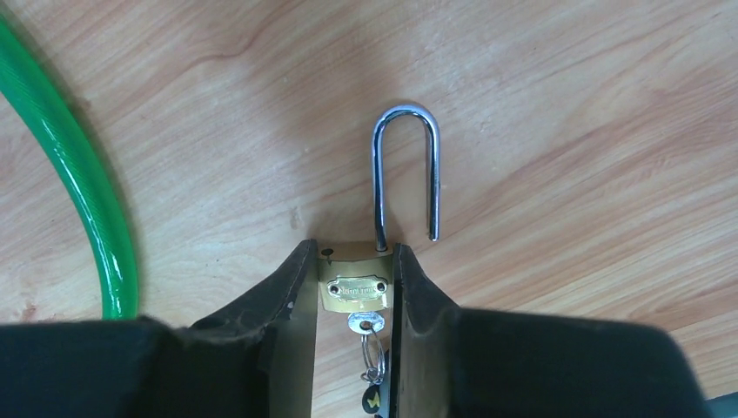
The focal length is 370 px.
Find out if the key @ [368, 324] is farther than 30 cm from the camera no
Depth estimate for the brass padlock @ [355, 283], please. 14.2 cm
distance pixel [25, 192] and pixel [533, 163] 19.1 cm
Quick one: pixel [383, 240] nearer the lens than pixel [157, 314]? yes
